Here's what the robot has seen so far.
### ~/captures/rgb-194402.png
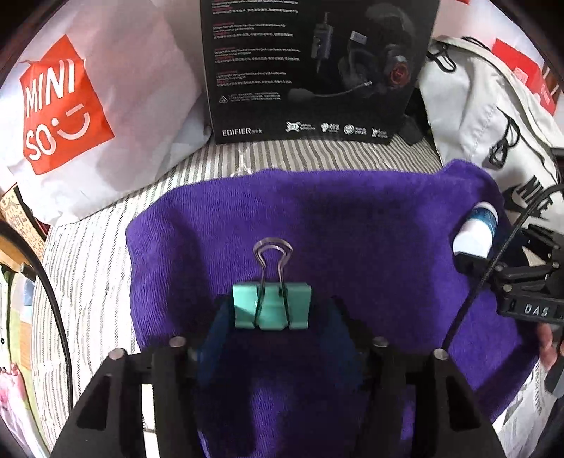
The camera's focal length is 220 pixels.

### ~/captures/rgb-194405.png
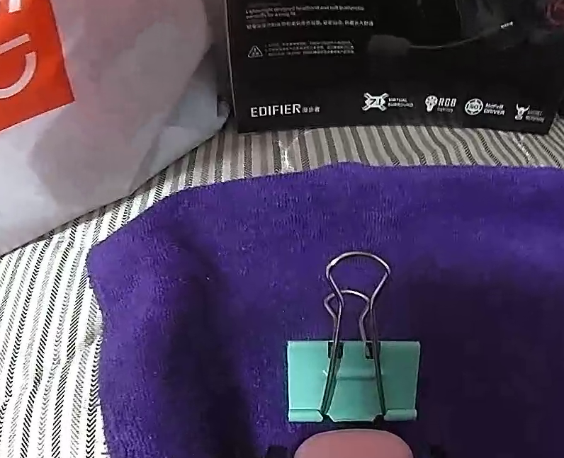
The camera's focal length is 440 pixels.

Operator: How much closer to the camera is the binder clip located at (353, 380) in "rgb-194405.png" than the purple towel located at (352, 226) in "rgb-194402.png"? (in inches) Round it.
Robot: 1 inch
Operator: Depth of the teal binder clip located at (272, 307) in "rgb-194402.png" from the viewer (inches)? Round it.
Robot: 4 inches
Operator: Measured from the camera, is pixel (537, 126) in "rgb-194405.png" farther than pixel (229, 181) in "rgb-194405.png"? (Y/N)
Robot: Y
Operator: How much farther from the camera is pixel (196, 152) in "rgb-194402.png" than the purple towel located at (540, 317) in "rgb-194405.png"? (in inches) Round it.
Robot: 2 inches
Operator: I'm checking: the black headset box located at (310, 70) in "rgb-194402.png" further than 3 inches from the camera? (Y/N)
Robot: Y
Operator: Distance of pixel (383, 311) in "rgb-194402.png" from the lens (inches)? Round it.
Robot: 5 inches
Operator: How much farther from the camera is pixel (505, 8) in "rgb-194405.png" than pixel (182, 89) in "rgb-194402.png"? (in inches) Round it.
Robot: 3 inches
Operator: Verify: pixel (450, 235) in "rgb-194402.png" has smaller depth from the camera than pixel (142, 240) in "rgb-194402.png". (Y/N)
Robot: N
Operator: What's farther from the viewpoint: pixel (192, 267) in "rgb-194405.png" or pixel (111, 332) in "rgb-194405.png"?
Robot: Pixel (192, 267) in "rgb-194405.png"
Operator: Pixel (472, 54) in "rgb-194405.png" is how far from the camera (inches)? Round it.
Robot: 9 inches
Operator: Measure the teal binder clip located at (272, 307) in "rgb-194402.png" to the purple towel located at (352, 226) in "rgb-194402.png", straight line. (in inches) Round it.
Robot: 3 inches
